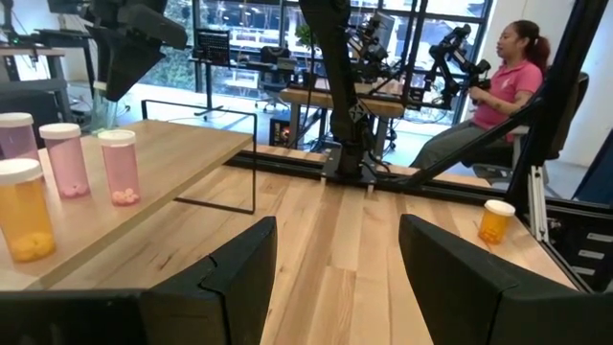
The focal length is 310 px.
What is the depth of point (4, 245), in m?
0.208
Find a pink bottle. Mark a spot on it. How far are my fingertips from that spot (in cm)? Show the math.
Where the fingertips would meet: pixel (338, 229), depth ~ 11.0 cm
Pink bottle: pixel (60, 134), depth ~ 25.2 cm
Forward = object depth - fingertip depth = 25.2 - 11.0 = 14.2 cm
Right of the fingertips ~ -21.4 cm
Down from the fingertips ~ -5.2 cm
Total distance = sqrt(forward**2 + right**2 + down**2) = sqrt(14.2**2 + (-21.4)**2 + (-5.2)**2) = 26.2 cm
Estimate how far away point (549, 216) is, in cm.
65.9
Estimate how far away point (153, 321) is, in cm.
3.7
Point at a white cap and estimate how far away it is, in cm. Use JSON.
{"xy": [20, 169], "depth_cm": 18.2}
